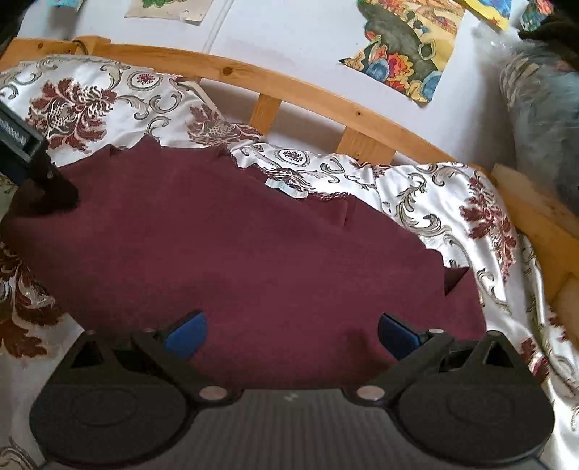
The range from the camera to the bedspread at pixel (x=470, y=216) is 34.1 cm.
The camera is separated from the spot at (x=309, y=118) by 52.8 cm.
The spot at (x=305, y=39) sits 47.4 cm from the camera.
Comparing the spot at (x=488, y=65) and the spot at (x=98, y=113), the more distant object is the spot at (x=488, y=65).
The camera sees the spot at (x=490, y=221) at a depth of 35.4 cm.
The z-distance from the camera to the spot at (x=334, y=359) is 16.0 cm.
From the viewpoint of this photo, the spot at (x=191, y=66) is 44.7 cm away.
